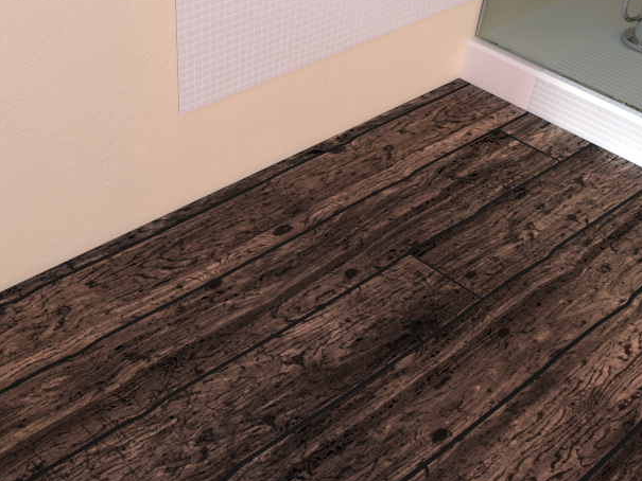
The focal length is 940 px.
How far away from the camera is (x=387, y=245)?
7.08ft

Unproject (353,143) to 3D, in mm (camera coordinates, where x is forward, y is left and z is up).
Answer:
(2479, -86, 255)

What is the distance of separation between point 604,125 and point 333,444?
1.28 m

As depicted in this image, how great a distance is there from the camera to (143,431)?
170cm

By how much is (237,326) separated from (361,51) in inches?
33.1

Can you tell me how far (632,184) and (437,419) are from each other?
0.99 metres

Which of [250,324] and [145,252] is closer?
[250,324]

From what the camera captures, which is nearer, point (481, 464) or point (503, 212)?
point (481, 464)

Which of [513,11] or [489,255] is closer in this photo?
[489,255]

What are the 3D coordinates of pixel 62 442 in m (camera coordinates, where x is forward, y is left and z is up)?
(1.67, 0.46, -0.36)

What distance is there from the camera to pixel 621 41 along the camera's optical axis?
94.3 inches

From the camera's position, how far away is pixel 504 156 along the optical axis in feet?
8.15

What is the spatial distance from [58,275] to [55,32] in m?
0.56

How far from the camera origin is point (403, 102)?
2.66 metres

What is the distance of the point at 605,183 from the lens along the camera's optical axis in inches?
95.2

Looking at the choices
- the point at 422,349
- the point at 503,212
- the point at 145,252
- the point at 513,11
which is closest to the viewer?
the point at 422,349

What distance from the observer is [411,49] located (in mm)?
2529

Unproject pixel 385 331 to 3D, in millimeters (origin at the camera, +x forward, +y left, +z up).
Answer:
(1941, -133, -187)

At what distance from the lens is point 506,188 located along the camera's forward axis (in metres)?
2.37

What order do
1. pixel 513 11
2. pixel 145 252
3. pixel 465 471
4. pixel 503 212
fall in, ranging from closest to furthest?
pixel 465 471 → pixel 145 252 → pixel 503 212 → pixel 513 11

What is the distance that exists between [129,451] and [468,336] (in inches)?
28.6

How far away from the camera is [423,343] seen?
6.31 feet

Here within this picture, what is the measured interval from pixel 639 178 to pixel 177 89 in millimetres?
1230
